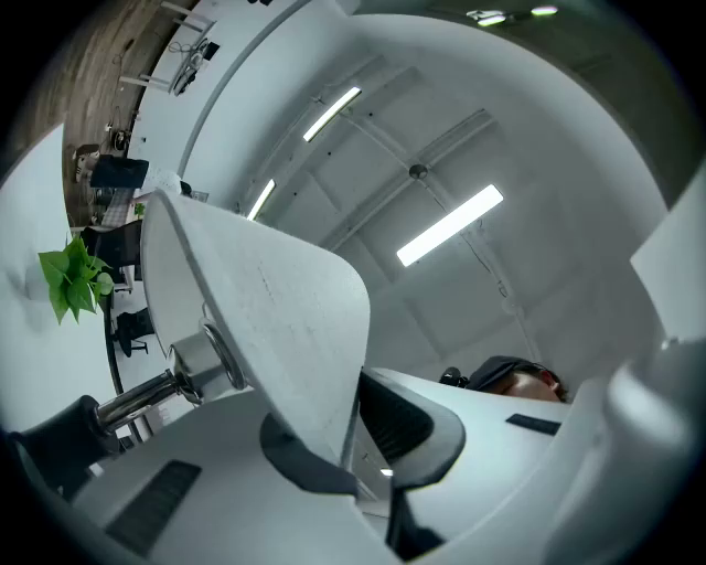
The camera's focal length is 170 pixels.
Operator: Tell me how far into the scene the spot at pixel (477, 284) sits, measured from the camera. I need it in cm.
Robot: 200.8 cm
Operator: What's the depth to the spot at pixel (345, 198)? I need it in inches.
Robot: 105.5 in
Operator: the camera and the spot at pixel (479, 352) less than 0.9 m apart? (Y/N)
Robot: N
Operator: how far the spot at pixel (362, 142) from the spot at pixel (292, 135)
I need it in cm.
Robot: 157.1 cm
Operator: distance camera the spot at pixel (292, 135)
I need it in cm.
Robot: 266.5 cm
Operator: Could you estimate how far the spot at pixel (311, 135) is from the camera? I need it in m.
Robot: 2.099 m
